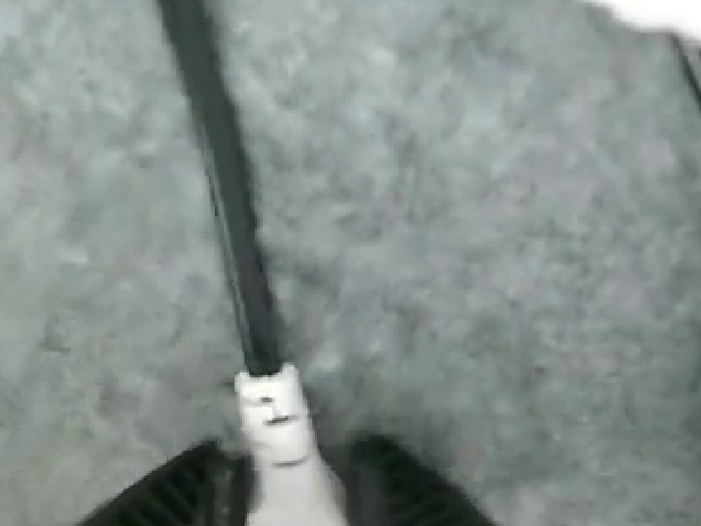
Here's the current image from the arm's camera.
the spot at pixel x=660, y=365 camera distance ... 0.113 m
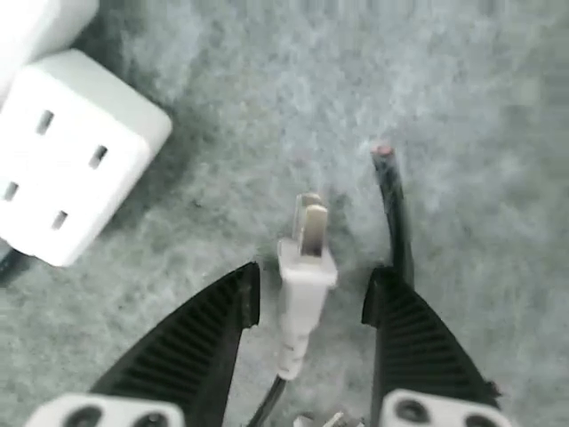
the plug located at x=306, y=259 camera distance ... 0.121 m
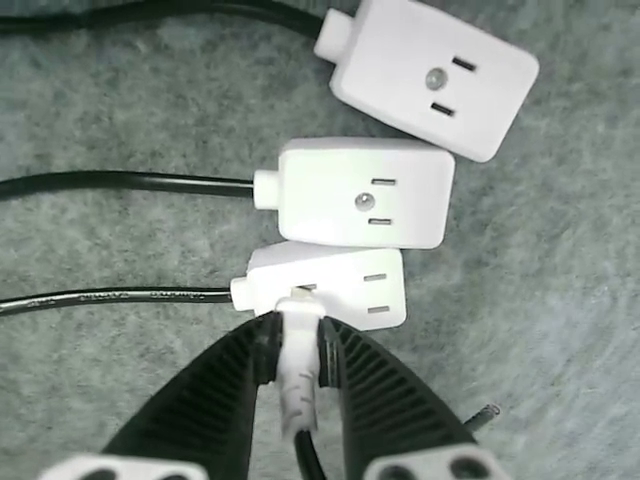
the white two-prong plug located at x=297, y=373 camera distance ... 0.117 m
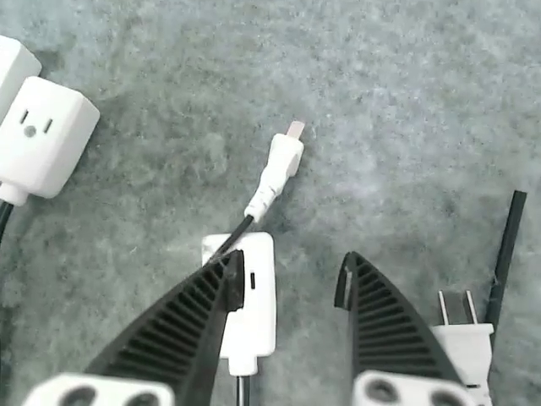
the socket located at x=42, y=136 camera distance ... 0.172 m
